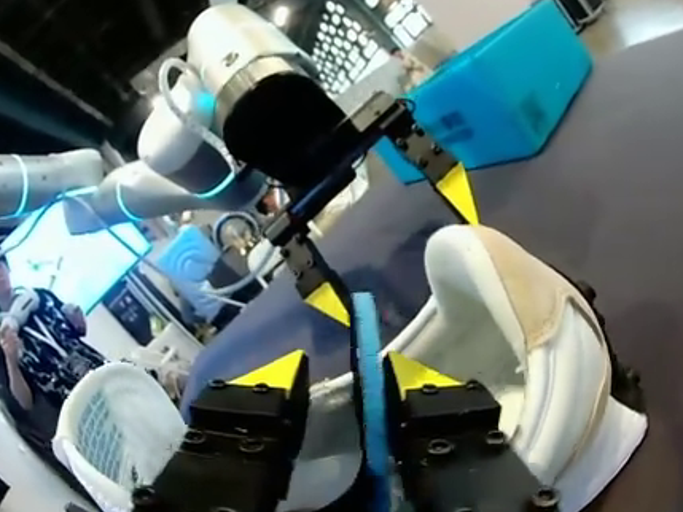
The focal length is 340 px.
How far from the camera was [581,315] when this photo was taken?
0.085 metres

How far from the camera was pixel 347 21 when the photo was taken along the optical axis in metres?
6.057

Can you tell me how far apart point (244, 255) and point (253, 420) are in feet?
9.205

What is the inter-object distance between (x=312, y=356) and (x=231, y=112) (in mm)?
293

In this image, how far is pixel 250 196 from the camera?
40.7 centimetres

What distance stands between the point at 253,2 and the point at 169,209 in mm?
7252

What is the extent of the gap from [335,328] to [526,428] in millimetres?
336

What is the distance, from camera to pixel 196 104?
0.287m

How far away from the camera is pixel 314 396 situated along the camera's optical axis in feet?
0.444

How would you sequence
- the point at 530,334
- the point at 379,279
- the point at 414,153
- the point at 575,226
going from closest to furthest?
the point at 530,334 → the point at 414,153 → the point at 575,226 → the point at 379,279

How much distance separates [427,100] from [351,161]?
27.4 cm

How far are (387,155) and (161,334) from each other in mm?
4461

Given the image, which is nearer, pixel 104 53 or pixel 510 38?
pixel 510 38

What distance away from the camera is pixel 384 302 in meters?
0.364

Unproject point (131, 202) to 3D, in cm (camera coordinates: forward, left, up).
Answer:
(43.5, 32.1, 7.5)

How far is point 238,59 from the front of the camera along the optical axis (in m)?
0.233

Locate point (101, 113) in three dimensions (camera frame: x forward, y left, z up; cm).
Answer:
(495.6, 482.0, 271.2)

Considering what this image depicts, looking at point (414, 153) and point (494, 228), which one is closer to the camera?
point (414, 153)

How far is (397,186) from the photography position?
2.318ft

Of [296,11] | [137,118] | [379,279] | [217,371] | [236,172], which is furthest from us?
[296,11]

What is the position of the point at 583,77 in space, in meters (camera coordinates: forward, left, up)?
(0.375, -0.389, 0.279)

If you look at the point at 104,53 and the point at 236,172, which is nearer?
the point at 236,172

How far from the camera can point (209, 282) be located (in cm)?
253.9
